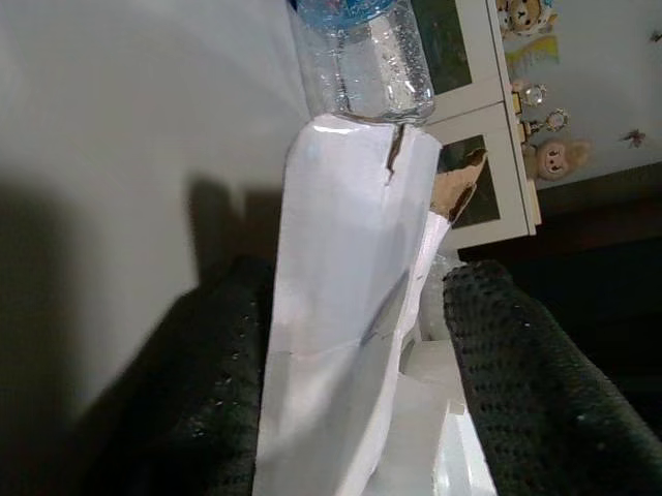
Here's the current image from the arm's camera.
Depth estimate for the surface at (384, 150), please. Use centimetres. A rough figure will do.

8 cm or so.

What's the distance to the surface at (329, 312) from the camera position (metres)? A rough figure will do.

I'd estimate 0.08 m.

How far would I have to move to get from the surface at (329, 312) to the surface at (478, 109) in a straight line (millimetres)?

The distance is about 1016 mm.

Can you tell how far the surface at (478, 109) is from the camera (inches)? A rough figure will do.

Roughly 39 in.

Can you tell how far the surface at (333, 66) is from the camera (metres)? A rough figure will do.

It's 0.19 m away.

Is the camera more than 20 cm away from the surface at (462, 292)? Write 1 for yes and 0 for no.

0

